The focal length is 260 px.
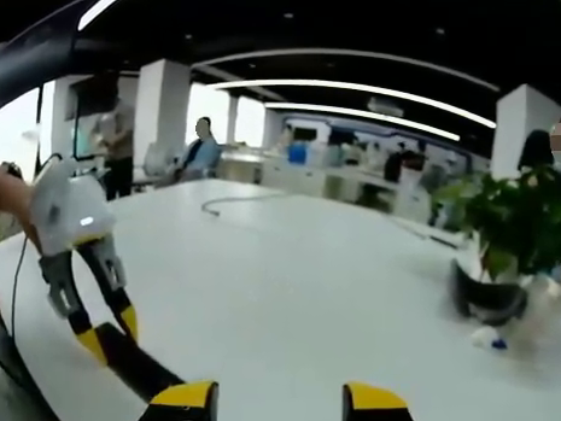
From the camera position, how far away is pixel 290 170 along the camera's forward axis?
275.7cm

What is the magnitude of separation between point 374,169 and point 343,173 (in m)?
0.94

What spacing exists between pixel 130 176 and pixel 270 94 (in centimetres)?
352.1

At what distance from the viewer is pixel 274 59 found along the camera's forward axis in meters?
3.60

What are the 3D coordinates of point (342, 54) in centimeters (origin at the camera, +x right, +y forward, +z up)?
(85.8, 310.4, 227.8)

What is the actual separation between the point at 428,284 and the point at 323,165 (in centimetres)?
287.8

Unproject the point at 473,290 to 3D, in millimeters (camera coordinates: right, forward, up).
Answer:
(351, 348, -123)

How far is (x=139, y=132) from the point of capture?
3.32 metres

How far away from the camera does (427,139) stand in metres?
4.09

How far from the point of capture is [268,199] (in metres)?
1.01

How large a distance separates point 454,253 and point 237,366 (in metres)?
0.77

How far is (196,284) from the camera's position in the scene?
1.235 ft

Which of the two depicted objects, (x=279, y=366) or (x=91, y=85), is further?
(x=91, y=85)

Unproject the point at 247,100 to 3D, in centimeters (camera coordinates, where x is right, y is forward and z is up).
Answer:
(-64.1, 488.7, 228.2)

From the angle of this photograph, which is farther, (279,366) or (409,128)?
(409,128)

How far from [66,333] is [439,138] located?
523.8cm

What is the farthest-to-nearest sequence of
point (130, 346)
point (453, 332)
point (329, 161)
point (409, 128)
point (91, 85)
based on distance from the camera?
1. point (409, 128)
2. point (329, 161)
3. point (91, 85)
4. point (453, 332)
5. point (130, 346)

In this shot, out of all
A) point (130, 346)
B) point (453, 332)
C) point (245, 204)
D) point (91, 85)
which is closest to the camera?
point (130, 346)

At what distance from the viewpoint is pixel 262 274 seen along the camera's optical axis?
43.3 cm

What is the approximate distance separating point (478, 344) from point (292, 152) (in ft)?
10.84

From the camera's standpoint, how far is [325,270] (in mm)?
473

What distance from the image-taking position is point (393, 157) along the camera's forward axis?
10.256 feet

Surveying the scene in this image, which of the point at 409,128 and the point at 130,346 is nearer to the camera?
the point at 130,346
